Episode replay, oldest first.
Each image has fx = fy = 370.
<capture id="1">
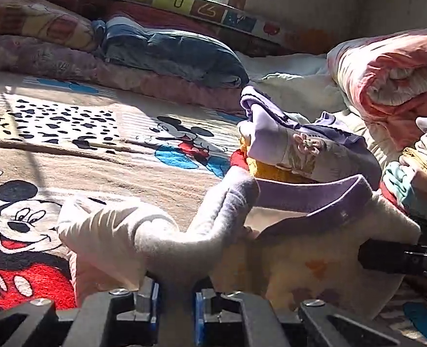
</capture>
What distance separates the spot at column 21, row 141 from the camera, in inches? 23.1 inches
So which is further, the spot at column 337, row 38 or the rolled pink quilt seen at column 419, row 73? the spot at column 337, row 38
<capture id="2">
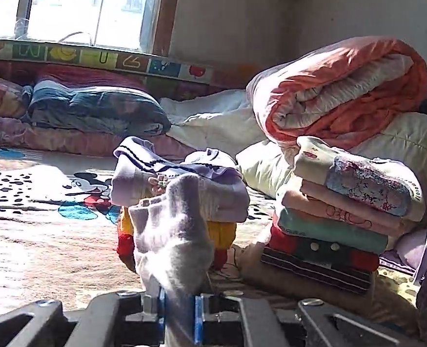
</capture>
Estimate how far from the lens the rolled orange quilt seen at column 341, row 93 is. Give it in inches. 39.5 inches
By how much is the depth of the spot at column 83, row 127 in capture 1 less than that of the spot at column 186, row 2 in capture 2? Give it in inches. 40.3 inches
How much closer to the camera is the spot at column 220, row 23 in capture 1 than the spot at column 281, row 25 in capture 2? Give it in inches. 13.8 inches
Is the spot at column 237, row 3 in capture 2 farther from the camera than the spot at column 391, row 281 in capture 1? yep
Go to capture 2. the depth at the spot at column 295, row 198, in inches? 21.7 inches
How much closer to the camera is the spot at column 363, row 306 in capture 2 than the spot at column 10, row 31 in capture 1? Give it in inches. 20.9 inches
